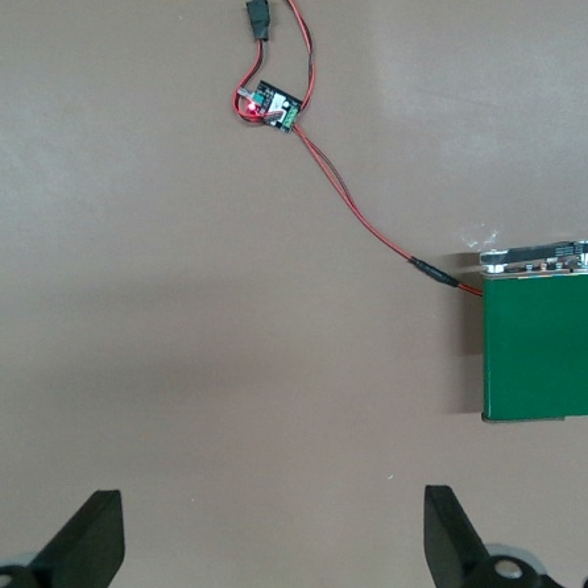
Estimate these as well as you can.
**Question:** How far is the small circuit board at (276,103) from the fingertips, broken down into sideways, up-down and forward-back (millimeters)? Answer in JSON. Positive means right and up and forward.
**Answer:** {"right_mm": -24, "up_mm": 238, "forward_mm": 381}

